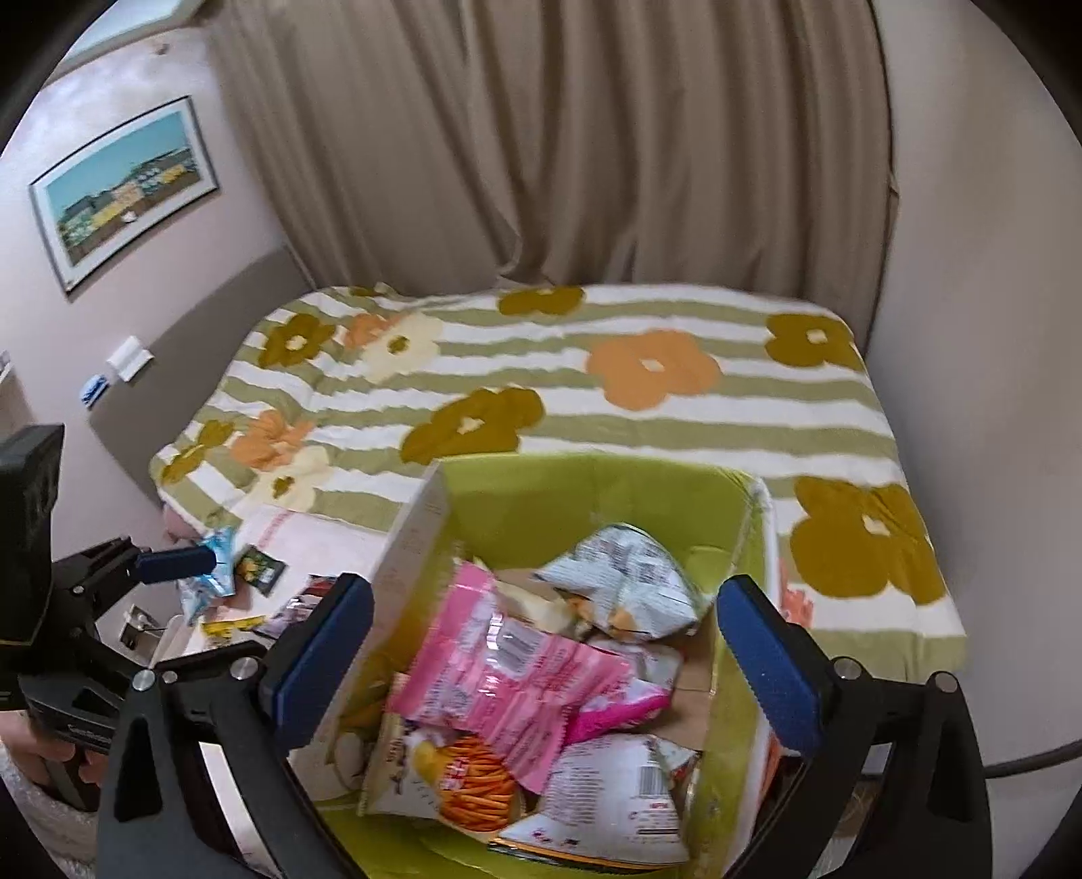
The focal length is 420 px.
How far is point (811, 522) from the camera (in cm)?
47.5
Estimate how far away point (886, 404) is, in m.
0.813
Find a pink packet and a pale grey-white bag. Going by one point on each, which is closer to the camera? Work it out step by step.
Pink packet: at (521, 667), depth ≈ 21.3 cm
Pale grey-white bag: at (629, 575), depth ≈ 25.8 cm
Compare the depths: 21.3 < 25.8
Answer: pink packet
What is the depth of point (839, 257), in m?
0.839
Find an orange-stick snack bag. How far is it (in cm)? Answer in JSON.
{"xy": [454, 788], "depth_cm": 19.2}
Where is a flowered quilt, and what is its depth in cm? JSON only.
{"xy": [677, 406], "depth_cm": 75.2}
